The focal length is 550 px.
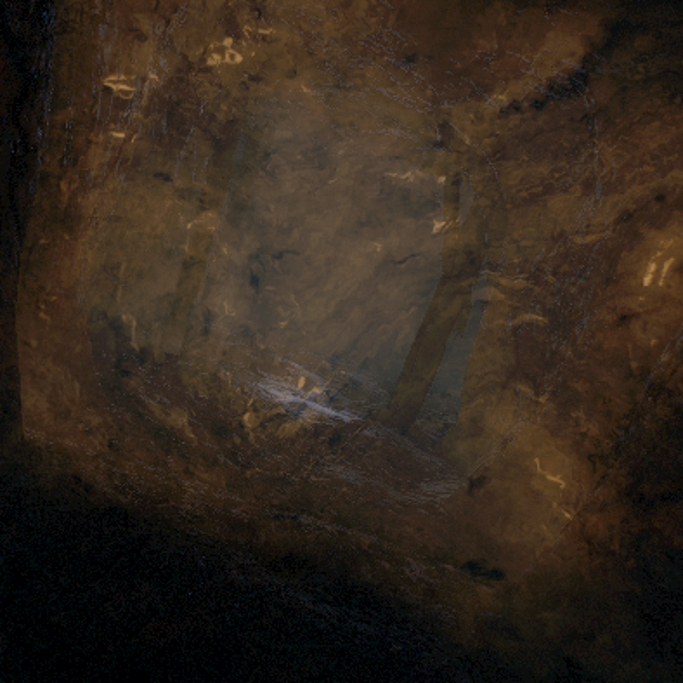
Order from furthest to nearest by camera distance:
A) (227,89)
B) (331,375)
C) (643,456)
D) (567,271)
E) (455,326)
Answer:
(331,375) → (455,326) → (227,89) → (567,271) → (643,456)

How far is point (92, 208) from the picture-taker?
211 inches

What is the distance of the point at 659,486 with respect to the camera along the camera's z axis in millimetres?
4093

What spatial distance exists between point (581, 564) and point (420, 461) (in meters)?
3.67

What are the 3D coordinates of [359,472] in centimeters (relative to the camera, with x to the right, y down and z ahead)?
(20, 157, 655)

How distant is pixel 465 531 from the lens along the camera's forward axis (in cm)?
567

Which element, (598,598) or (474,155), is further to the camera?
(474,155)

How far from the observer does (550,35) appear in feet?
17.7

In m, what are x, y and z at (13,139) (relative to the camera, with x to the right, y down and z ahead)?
(-2.15, -1.31, 3.53)

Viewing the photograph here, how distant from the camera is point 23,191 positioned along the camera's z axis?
12.2 ft

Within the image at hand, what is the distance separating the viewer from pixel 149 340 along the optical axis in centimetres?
931

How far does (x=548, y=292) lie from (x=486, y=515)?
273 cm

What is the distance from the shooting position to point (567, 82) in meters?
6.21

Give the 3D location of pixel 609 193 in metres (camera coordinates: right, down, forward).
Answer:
(2.57, -1.40, 6.13)

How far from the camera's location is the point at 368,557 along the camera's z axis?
440 cm

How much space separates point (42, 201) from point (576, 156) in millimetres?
5846

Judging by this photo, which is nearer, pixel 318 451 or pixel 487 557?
pixel 487 557

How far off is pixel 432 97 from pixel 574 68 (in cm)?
200

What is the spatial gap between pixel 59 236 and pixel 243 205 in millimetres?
7471

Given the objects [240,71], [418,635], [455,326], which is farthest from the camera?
[455,326]

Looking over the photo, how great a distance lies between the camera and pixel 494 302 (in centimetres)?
809

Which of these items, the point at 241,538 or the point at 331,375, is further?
the point at 331,375

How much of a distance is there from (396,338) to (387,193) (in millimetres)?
3572
